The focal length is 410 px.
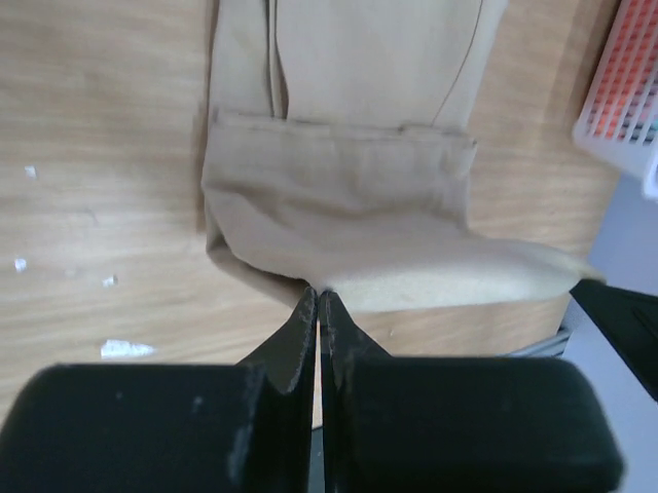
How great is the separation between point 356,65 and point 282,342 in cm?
24.8

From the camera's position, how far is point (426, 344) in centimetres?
47.0

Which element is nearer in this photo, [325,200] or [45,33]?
[45,33]

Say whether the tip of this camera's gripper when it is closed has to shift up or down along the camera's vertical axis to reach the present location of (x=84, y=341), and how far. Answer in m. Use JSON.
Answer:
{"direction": "down", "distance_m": 0.041}

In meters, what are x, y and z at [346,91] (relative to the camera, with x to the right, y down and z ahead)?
(0.012, -0.114, 0.292)

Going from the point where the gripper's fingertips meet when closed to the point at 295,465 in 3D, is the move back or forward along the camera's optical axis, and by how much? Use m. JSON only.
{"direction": "back", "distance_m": 0.085}

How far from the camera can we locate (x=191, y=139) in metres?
0.246

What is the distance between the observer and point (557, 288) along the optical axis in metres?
0.251

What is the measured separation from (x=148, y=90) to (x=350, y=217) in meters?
0.162

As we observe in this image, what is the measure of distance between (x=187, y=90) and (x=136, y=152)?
4.7cm

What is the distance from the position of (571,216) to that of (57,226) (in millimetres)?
582

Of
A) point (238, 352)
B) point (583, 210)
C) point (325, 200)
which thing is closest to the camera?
point (325, 200)

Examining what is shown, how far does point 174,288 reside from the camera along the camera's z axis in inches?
10.87

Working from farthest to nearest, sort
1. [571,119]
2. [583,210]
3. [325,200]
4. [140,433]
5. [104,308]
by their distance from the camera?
[583,210] → [571,119] → [325,200] → [104,308] → [140,433]

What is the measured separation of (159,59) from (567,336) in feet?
2.464

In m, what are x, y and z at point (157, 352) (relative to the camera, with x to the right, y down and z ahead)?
(-0.123, 0.075, 0.287)

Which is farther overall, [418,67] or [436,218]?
[436,218]

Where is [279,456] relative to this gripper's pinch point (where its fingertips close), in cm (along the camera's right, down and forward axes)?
(-0.4, 1.0, -9.5)

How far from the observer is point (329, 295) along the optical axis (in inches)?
5.63

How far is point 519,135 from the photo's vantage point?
419 millimetres

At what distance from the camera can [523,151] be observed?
433 mm

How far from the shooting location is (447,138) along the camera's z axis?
1.168ft

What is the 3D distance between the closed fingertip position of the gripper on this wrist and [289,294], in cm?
4.8

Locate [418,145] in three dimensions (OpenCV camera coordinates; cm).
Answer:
(7.5, -8.8, 34.1)

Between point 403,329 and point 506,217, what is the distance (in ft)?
0.579

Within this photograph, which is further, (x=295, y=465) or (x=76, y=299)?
(x=76, y=299)

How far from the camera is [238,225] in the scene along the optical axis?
10.02 inches
